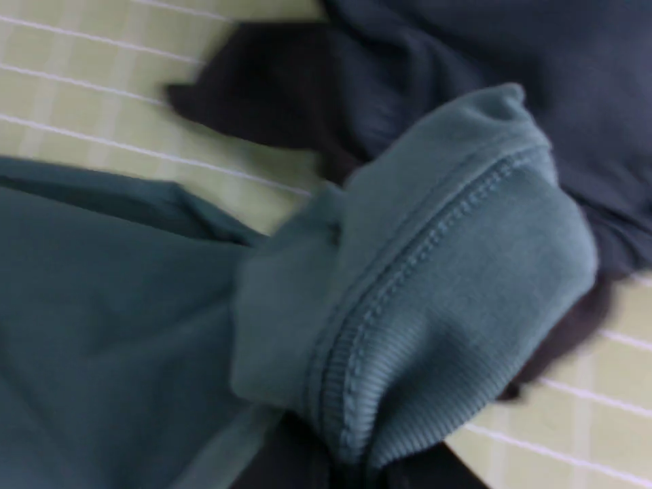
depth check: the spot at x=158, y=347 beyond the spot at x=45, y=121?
no

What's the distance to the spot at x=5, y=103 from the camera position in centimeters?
43.9

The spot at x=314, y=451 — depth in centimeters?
8.4

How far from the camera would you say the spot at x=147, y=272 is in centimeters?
39.4

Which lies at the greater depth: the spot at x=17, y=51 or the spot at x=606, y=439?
spot at x=17, y=51

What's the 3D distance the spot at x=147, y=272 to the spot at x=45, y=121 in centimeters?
13.7

